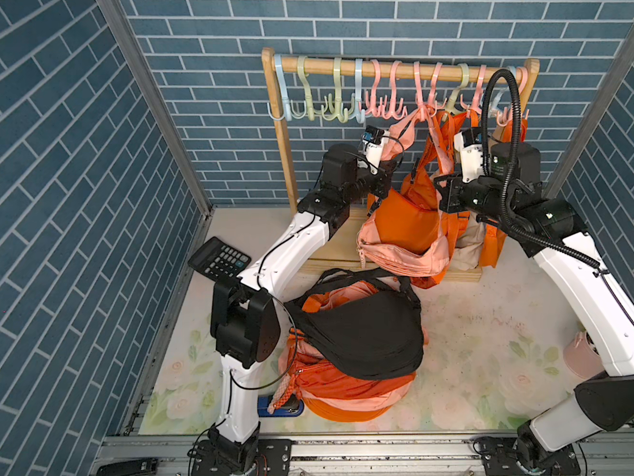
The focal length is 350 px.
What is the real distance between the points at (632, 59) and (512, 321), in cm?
71.7
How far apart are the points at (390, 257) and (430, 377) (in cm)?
31.2
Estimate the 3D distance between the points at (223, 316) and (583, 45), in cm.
101.0
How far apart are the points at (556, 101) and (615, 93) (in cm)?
13.6
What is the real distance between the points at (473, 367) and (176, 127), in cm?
104.8
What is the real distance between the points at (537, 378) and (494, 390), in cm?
11.8
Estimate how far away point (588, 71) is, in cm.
91.5
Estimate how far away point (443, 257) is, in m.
0.796
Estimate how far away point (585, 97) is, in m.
0.967
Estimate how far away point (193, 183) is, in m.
1.158
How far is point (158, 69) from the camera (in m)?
0.900
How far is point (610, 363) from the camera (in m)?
0.445
